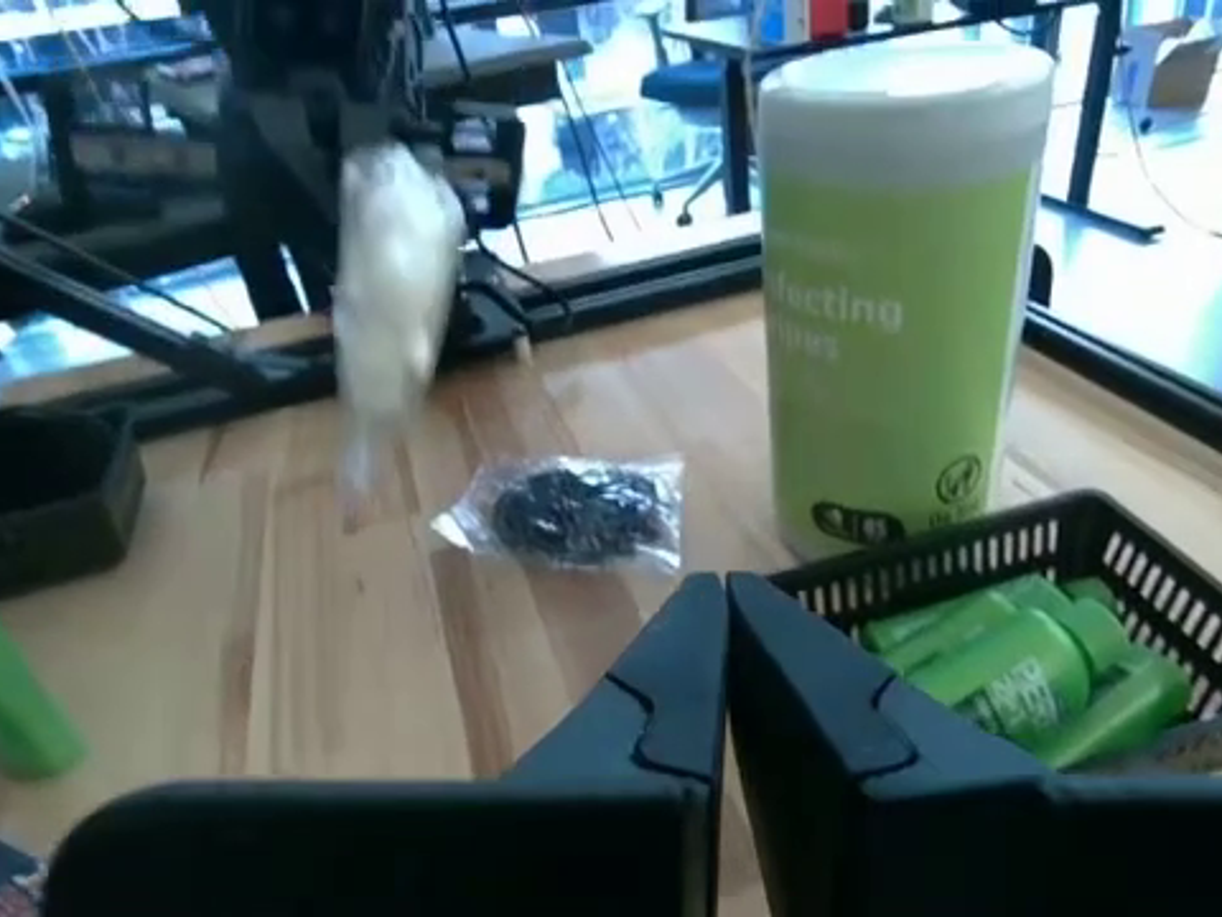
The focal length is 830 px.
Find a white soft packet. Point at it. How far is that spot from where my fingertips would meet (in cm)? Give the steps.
Where the fingertips would meet: at (734, 600), depth ≈ 10.9 cm
White soft packet: at (398, 202), depth ≈ 27.2 cm
Ahead = object depth - fingertip depth = 27.2 - 10.9 = 16.3 cm
Right of the fingertips ≈ -9.5 cm
Down from the fingertips ≈ -10.3 cm
Total distance = √(ahead² + right² + down²) = √(16.3² + (-9.5)² + (-10.3)²) = 21.5 cm
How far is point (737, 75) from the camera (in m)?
2.37
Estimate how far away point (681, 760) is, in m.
0.06
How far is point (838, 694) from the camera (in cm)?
7.1
